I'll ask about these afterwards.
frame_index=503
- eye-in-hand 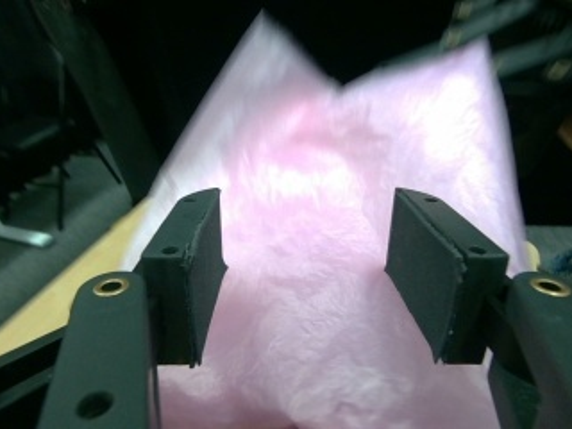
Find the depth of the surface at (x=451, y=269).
0.08 metres

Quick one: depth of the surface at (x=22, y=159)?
2.13 metres

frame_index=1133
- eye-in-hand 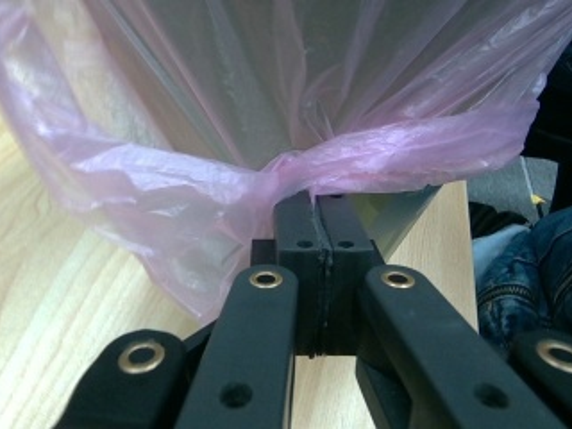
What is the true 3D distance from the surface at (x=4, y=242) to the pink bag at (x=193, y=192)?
0.17 metres

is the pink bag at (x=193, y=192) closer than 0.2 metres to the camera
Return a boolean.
True

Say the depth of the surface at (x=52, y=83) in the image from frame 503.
1.85 metres

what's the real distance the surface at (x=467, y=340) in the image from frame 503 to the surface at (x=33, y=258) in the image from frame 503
1.98 metres

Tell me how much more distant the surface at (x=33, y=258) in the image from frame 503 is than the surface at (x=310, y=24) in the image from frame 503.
0.70 metres

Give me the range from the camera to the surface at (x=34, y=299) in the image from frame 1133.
0.20 metres

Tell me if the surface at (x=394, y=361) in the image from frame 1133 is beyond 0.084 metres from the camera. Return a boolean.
False

